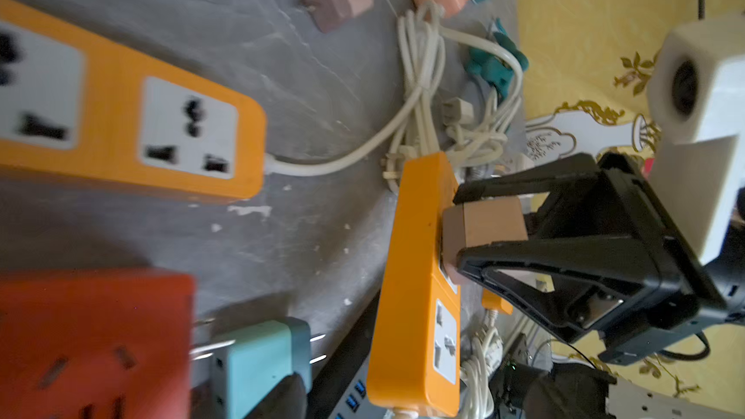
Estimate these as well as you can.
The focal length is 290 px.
Would pushing the red cube socket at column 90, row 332 toward the gripper mean moving it leftward in the camera's view?
no

Turn the image a quarter turn counterclockwise. Which of the red cube socket or the orange power strip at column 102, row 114 would then be further left?
the orange power strip

In pixel coordinates with the origin at the top-left and y increasing downward, which has the larger y value: the orange power strip or the red cube socket?
the red cube socket

Relative to the gripper in the camera image, which side does the red cube socket occupy, left or right?
left

